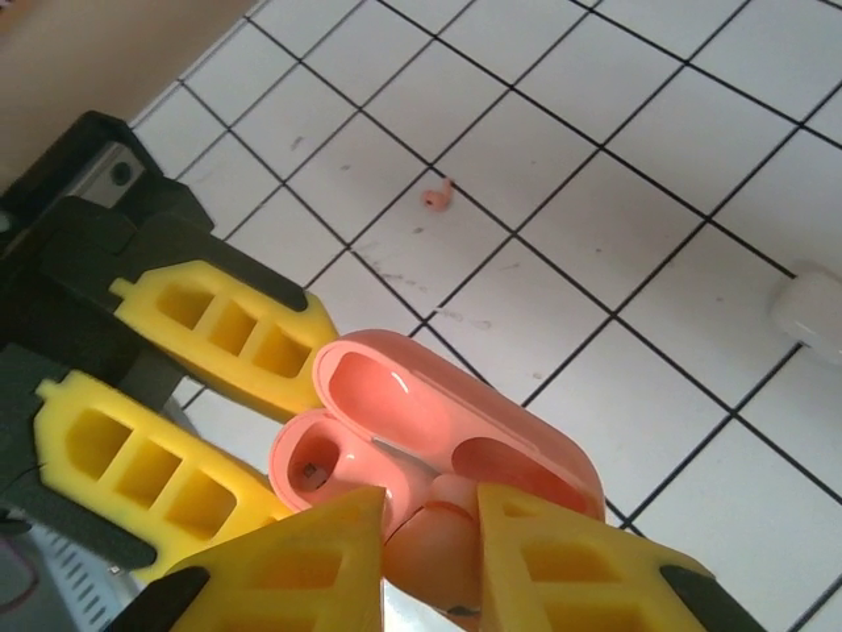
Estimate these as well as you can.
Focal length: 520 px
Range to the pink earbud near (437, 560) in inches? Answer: 3.6
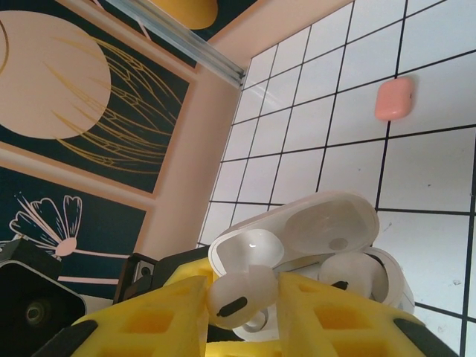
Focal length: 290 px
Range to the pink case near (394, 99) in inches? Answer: 15.2
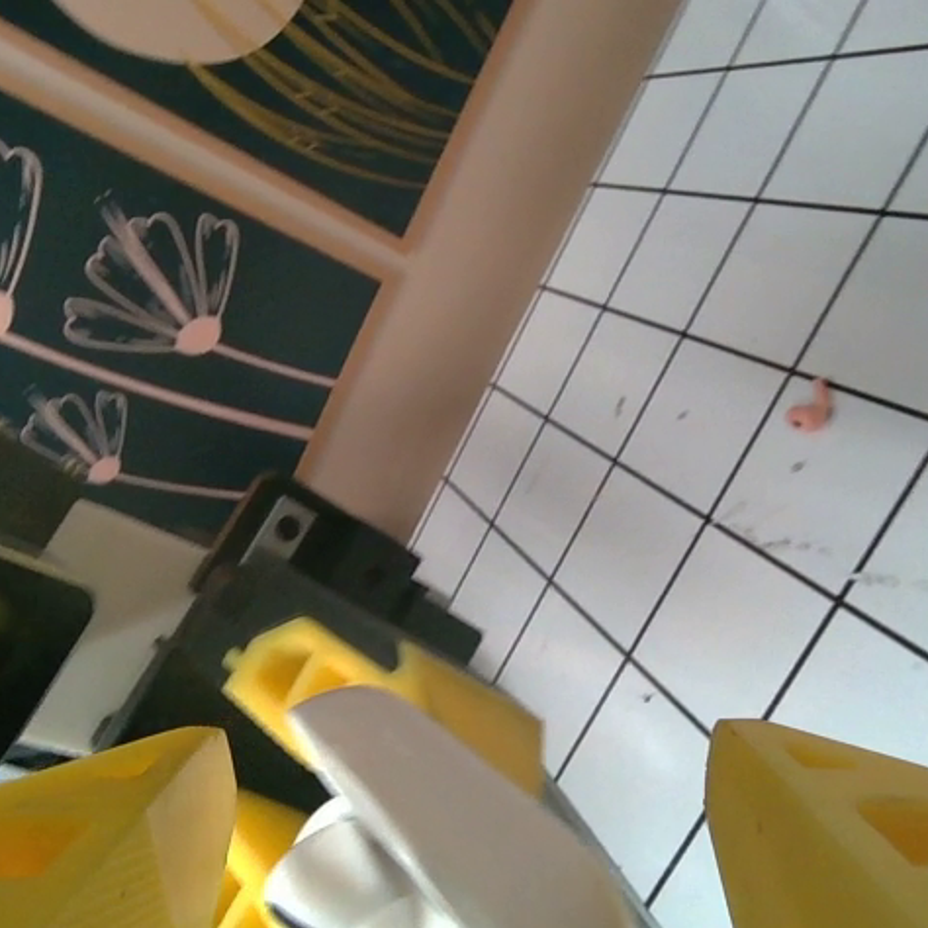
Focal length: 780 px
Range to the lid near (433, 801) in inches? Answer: 3.5
